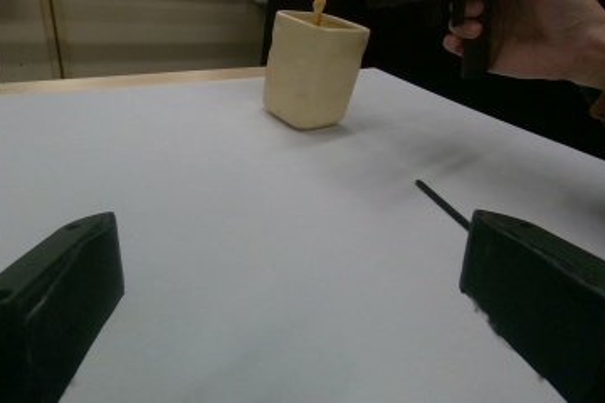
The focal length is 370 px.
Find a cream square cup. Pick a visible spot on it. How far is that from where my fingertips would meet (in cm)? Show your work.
Where the fingertips would meet: at (286, 225), depth ≈ 11.4 cm
Cream square cup: at (316, 54), depth ≈ 35.9 cm
Ahead = object depth - fingertip depth = 35.9 - 11.4 = 24.5 cm
Right of the fingertips ≈ 5.0 cm
Down from the fingertips ≈ -15.3 cm
Distance = √(ahead² + right² + down²) = √(24.5² + 5.0² + (-15.3)²) = 29.3 cm
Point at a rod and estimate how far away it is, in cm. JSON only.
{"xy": [456, 215], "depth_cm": 31.4}
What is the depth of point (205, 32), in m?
1.64
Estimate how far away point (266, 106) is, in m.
0.43
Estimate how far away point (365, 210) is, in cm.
30.3
